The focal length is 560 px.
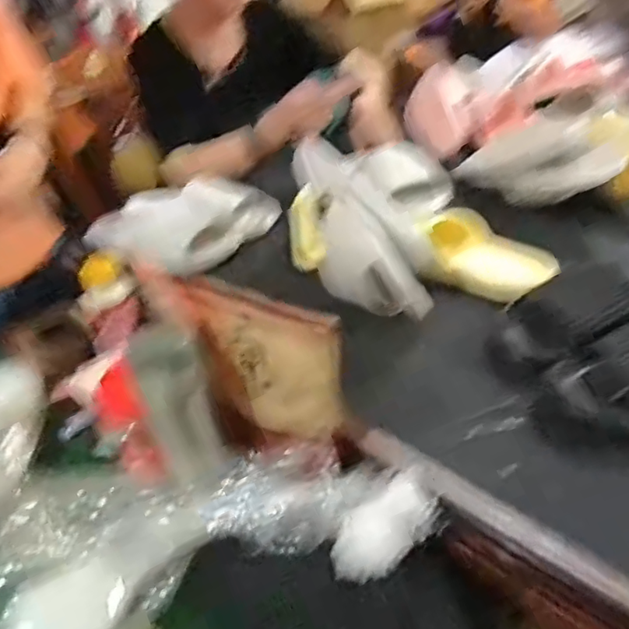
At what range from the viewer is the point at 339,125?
1.060 m

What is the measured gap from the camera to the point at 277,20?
4.259ft

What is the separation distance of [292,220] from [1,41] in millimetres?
560

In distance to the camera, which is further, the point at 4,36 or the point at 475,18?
the point at 475,18

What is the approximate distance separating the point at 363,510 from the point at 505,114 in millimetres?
856

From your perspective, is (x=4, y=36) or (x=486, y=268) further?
(x=4, y=36)

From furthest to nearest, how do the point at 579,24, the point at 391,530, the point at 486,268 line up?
the point at 579,24, the point at 486,268, the point at 391,530

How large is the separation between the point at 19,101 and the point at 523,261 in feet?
2.577

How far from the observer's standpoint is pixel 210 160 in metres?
1.072

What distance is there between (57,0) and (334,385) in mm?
2591

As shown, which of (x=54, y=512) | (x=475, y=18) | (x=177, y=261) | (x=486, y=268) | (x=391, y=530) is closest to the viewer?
(x=391, y=530)

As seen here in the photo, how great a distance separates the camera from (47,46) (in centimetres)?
243.7

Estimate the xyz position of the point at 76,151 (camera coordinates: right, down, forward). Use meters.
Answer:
(-0.619, -0.413, 1.539)

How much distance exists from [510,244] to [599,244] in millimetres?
144

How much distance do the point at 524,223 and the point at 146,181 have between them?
1.104 meters

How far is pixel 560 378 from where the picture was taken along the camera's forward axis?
1.663ft

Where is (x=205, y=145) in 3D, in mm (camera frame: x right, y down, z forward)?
(-198, -301, 1079)

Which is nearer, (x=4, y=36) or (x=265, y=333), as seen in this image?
(x=265, y=333)

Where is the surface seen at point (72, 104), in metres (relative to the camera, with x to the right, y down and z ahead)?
(-0.615, -0.523, 1.517)

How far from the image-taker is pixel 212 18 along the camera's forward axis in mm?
1143

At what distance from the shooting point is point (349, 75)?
109.5 cm

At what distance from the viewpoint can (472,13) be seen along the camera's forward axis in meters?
1.566

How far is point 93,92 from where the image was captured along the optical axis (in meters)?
1.551
